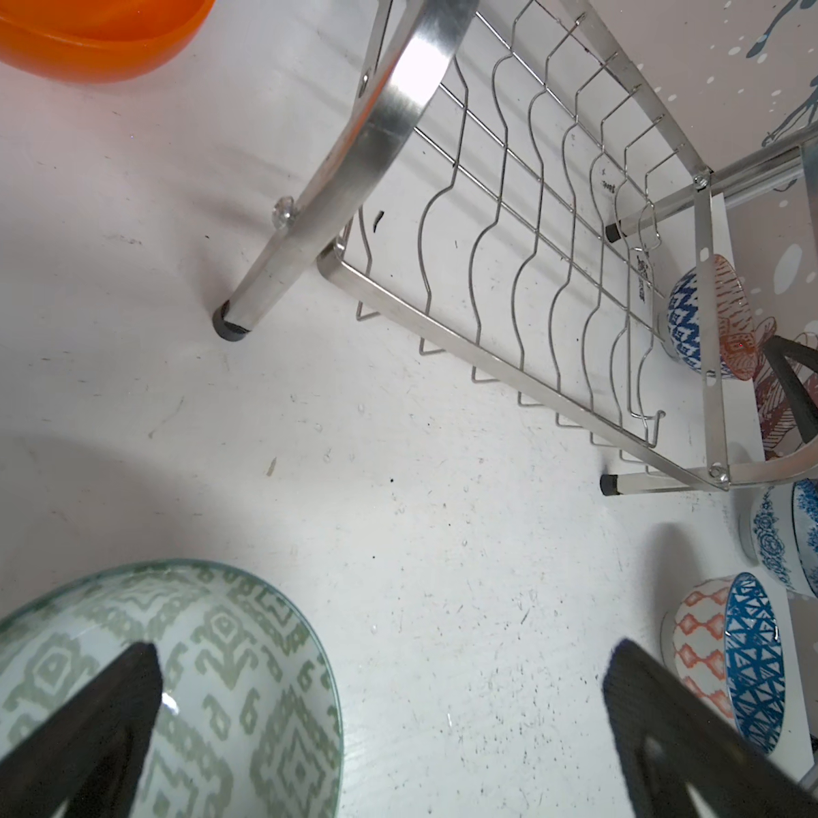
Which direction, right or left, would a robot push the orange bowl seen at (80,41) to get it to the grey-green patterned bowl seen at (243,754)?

right

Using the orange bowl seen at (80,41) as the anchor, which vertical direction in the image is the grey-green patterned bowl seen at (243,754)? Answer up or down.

down

